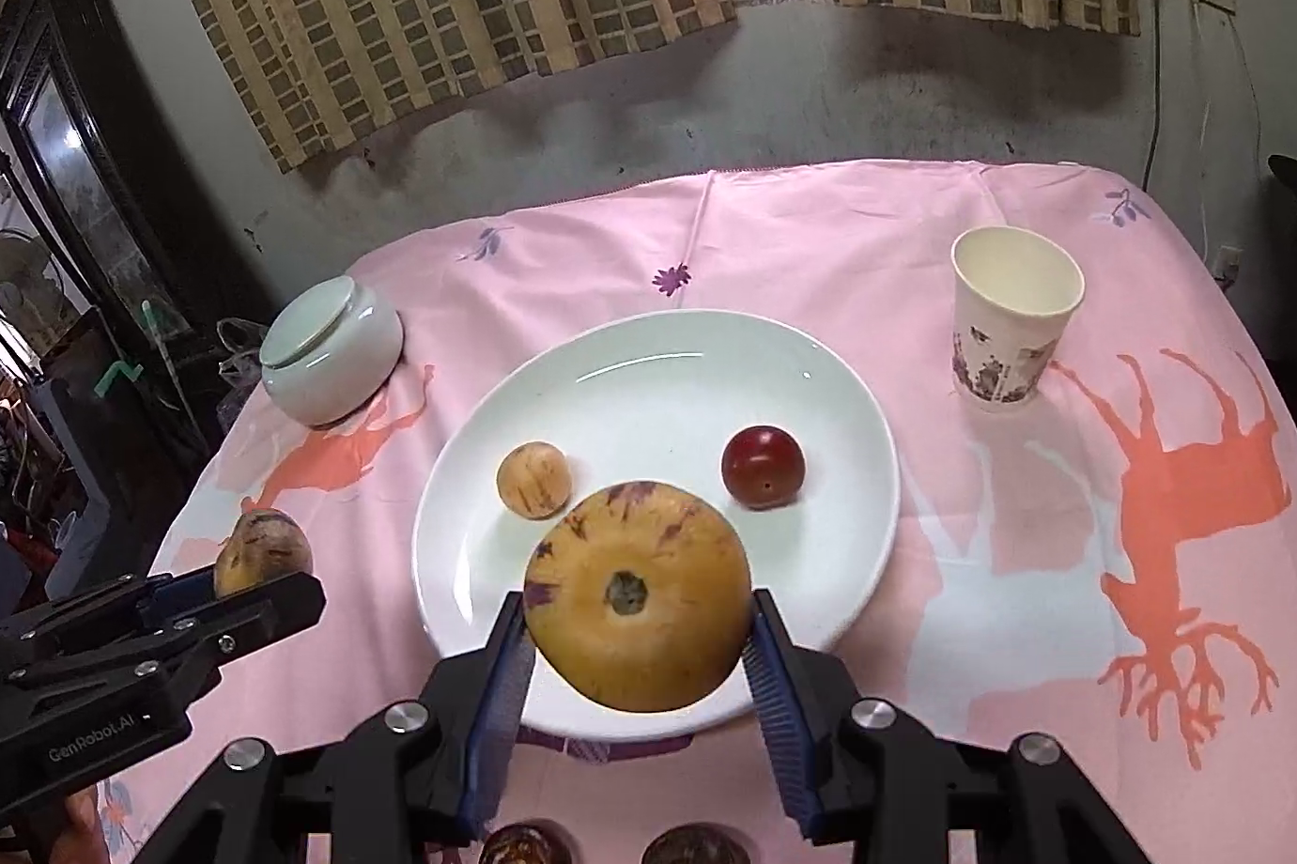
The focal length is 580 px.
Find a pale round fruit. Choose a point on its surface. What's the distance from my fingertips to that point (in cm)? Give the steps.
Where the fingertips would meet: at (648, 620), depth ~ 12.9 cm
Pale round fruit: at (532, 480), depth ~ 30.7 cm
Forward = object depth - fingertip depth = 30.7 - 12.9 = 17.8 cm
Right of the fingertips ~ -6.0 cm
Down from the fingertips ~ -2.6 cm
Total distance = sqrt(forward**2 + right**2 + down**2) = sqrt(17.8**2 + (-6.0)**2 + (-2.6)**2) = 19.0 cm
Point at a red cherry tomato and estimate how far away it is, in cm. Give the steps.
Position in the image: (762, 459)
Edge pixels: (721, 467), (805, 467)
Size in pixels = 805 - 721 = 84 px
Real size ~ 4.1 cm
Distance = focal length * real size / size in pixels = 580 * 4.1 / 84 = 28.3 cm
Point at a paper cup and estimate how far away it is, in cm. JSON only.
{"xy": [1017, 281], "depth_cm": 25.5}
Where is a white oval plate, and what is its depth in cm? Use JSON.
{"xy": [647, 395], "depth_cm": 36.0}
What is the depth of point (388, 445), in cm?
41.2
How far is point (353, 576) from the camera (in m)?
0.344
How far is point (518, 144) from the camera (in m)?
0.947
